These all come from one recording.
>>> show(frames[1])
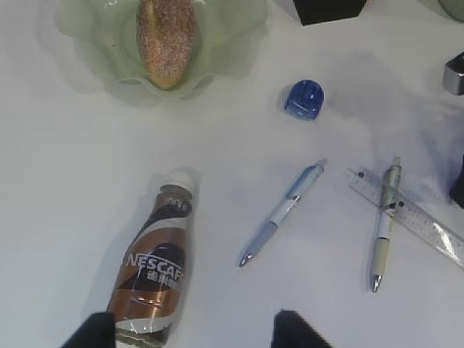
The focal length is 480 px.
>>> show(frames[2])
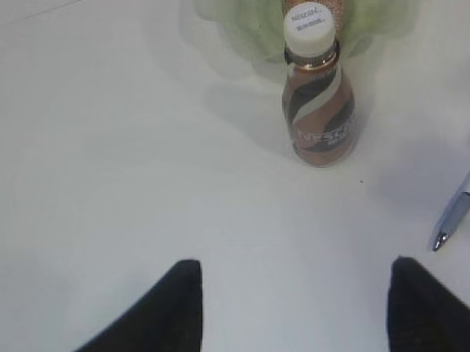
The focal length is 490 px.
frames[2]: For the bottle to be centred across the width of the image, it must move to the left.
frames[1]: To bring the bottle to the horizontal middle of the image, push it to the right.
